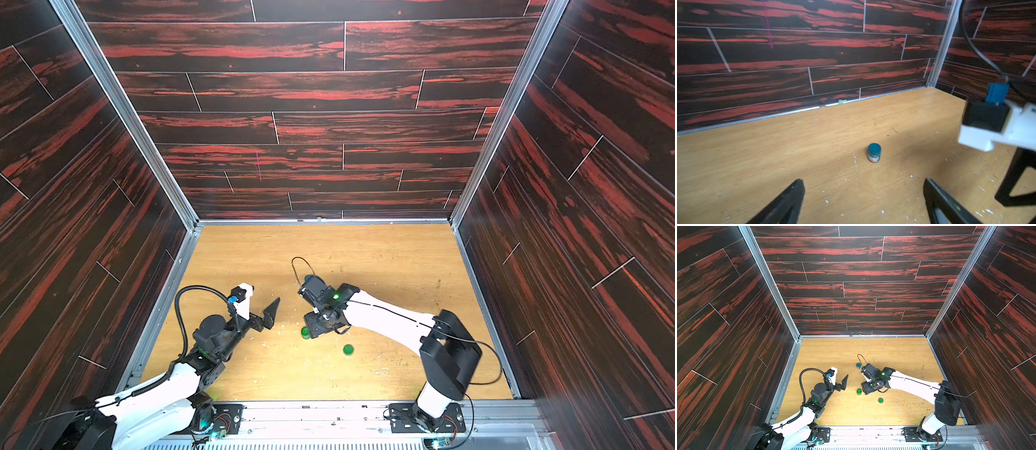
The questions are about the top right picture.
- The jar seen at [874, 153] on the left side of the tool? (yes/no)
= No.
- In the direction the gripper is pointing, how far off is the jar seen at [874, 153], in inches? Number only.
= 6.5
